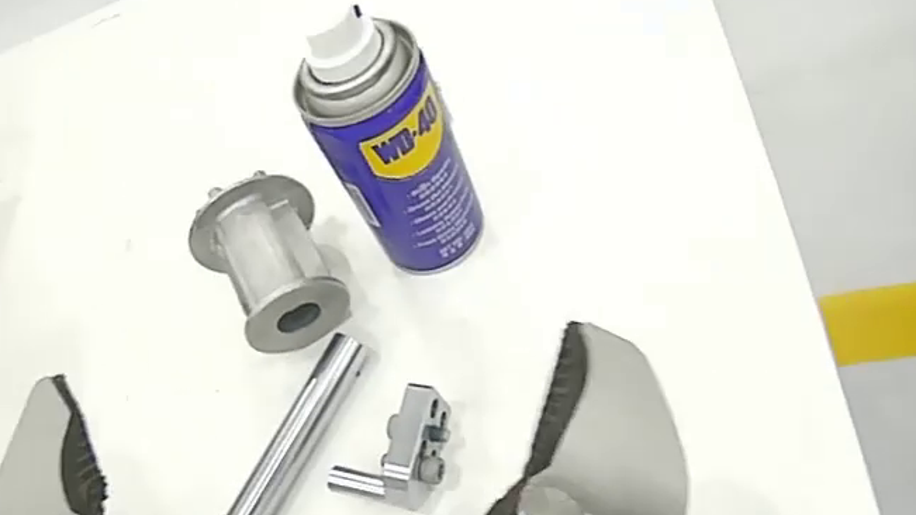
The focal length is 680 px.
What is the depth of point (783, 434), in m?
0.208
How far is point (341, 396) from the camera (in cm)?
26.8
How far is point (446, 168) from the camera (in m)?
0.240
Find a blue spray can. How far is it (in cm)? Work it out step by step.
Pixel: (367, 96)
Edge pixels: (335, 172), (448, 112)
Size in pixels = √((448 - 335)² + (172 - 112)²) = 128 px
Actual size ≈ 4.3 cm
Depth = focal length · actual size / size in pixels = 680 · 4.3 / 128 = 22.8 cm
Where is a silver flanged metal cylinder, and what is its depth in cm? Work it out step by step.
Pixel: (255, 225)
Edge pixels: (235, 184), (302, 347)
Size in pixels = √((302 - 235)² + (347 - 184)²) = 176 px
Actual size ≈ 7.1 cm
Depth = focal length · actual size / size in pixels = 680 · 7.1 / 176 = 27.4 cm
